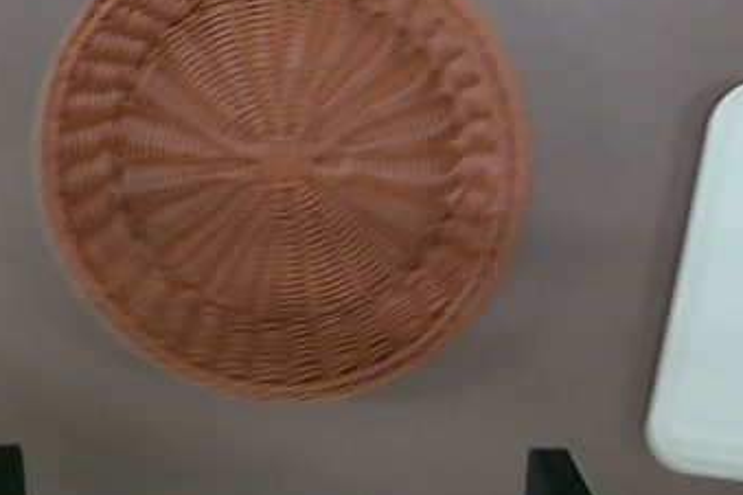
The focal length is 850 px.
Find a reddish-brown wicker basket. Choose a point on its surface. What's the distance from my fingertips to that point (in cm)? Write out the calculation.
Where the fingertips would meet: pixel (282, 458), depth ≈ 16.3 cm
Reddish-brown wicker basket: pixel (283, 143), depth ≈ 54.0 cm
Forward = object depth - fingertip depth = 54.0 - 16.3 = 37.7 cm
Right of the fingertips ≈ -2.7 cm
Down from the fingertips ≈ -8.0 cm
Distance = √(forward² + right² + down²) = √(37.7² + (-2.7)² + (-8.0)²) = 38.6 cm
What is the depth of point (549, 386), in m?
0.575
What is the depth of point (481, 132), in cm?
50.5
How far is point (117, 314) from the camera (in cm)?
52.6
